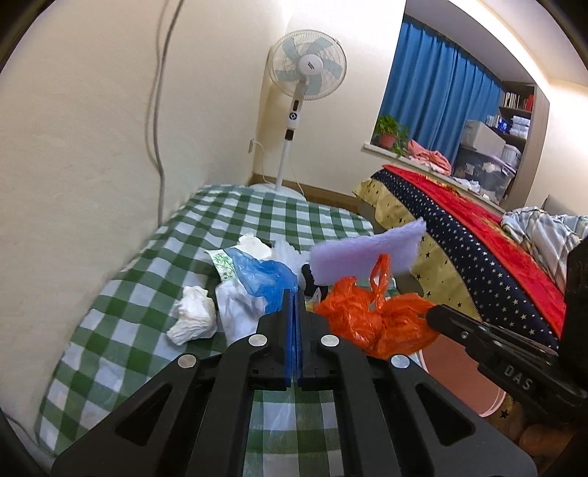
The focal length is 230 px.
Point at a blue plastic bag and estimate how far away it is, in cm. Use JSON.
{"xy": [266, 279], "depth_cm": 14.9}
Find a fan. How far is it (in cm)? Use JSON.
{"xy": [307, 63], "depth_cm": 90.6}
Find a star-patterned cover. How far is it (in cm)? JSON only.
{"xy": [464, 272], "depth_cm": 44.6}
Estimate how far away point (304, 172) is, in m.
1.584
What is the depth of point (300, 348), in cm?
7.9
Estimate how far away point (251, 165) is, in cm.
149.9
